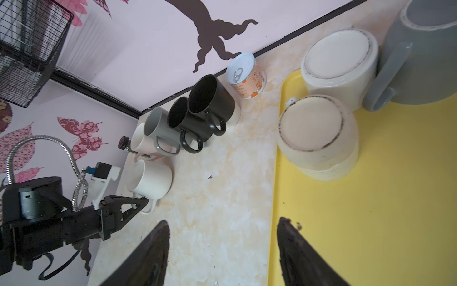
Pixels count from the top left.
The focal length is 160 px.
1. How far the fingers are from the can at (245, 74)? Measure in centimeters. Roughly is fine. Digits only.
30
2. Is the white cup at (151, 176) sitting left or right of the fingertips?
left
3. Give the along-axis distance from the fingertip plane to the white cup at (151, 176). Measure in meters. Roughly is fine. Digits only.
0.26
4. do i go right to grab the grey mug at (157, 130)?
no
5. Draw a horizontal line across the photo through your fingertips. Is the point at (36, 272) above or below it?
below
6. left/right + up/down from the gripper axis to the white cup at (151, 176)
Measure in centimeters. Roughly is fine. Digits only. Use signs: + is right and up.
[-18, -18]
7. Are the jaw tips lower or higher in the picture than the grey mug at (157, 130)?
lower
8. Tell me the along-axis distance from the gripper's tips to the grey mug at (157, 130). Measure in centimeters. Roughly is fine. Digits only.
29
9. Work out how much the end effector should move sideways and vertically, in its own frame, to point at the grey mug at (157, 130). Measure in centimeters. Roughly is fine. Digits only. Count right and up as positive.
[-15, -8]
